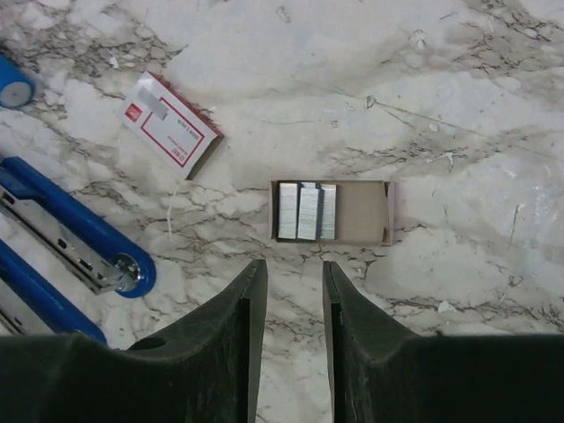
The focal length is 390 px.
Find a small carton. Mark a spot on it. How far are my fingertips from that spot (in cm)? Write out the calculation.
Where the fingertips would meet: pixel (296, 268), depth ≈ 14.9 cm
Small carton: pixel (179, 133), depth ≈ 25.8 cm
Ahead = object depth - fingertip depth = 25.8 - 14.9 = 10.9 cm
Right of the fingertips ≈ -8.1 cm
Down from the fingertips ≈ -7.6 cm
Distance = sqrt(ahead^2 + right^2 + down^2) = sqrt(10.9^2 + (-8.1)^2 + (-7.6)^2) = 15.6 cm
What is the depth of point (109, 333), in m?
0.298
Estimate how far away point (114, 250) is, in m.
0.281
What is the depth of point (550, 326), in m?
0.227
